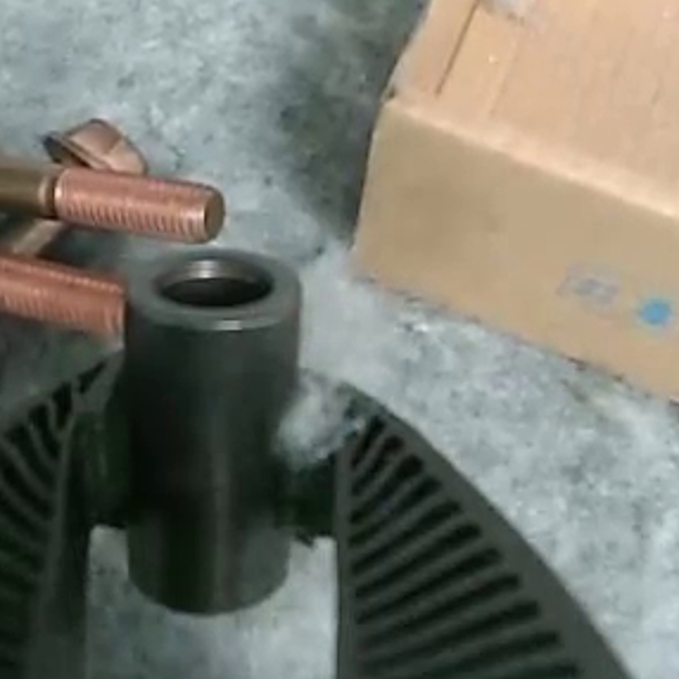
object width the sleeve	1.9cm
depth reading for the sleeve	11.2cm
the sleeve longest dimension	4.1cm
